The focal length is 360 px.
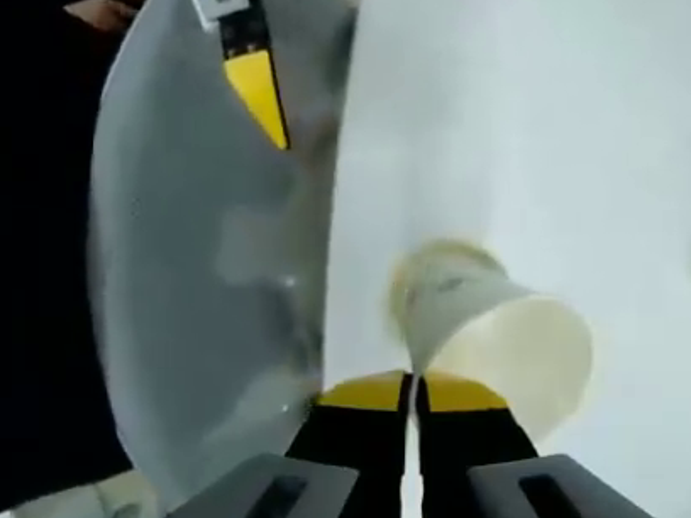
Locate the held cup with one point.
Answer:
[519, 344]

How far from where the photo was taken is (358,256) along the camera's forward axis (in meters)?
0.29

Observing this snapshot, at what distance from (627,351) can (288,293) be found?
1.019 ft

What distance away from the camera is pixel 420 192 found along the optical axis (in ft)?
0.90

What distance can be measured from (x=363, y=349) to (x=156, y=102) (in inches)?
9.46

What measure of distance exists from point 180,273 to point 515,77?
30.8 cm

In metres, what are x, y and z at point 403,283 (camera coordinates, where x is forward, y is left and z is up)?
(0.281, -0.046, -0.020)

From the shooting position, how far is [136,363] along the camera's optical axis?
0.659ft

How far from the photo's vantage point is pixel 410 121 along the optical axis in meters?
0.27

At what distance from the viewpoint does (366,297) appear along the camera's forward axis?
287 millimetres

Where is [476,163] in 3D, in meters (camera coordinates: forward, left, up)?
(0.265, -0.104, 0.076)

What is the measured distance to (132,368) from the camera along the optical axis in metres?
0.20

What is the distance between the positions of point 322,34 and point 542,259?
27.4cm

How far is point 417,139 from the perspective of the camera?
0.27 m

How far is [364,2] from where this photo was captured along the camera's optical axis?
0.905 feet

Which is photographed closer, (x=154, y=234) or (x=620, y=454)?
(x=154, y=234)

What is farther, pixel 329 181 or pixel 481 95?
pixel 329 181
